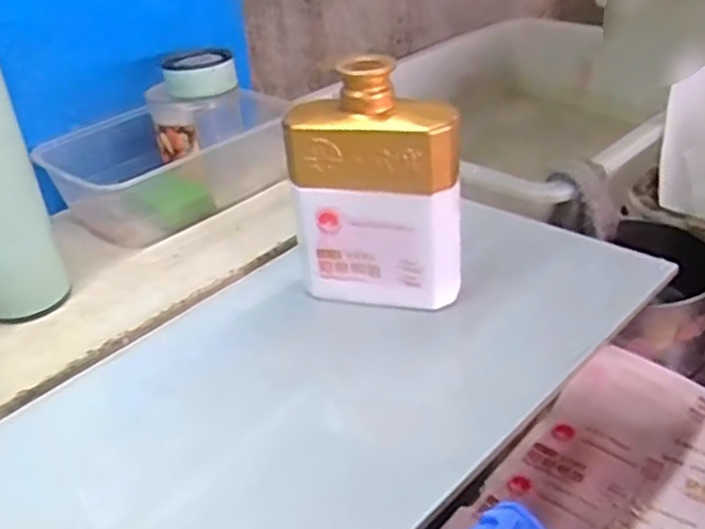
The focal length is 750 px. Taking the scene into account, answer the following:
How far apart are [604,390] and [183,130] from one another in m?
0.418

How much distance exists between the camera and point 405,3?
0.993 m

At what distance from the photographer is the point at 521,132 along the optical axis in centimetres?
95.8

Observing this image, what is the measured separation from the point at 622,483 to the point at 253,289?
29.8cm

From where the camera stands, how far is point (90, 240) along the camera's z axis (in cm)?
62.4

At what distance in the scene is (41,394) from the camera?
470mm

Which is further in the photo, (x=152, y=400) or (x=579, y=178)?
(x=579, y=178)

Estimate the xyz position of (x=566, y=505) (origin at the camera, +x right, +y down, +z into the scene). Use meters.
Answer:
(0.148, 0.166, 0.519)

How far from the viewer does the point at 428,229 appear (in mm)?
491

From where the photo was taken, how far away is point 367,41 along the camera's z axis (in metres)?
0.941

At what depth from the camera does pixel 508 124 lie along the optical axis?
39.58 inches

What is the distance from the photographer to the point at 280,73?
0.851 metres

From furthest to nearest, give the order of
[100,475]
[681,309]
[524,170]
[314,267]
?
[524,170] → [681,309] → [314,267] → [100,475]

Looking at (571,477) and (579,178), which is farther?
(579,178)

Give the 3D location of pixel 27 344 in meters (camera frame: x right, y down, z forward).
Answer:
(-0.223, 0.055, 0.505)

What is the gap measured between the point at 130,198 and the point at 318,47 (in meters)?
0.358

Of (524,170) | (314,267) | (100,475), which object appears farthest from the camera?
(524,170)

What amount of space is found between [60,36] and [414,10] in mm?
529

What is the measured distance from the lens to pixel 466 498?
52.0cm

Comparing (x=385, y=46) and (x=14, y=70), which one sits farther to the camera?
(x=385, y=46)

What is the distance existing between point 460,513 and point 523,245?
0.202 metres

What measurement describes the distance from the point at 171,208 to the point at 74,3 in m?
0.200

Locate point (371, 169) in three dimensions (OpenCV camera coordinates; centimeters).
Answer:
(1.2, -6.1, 47.5)
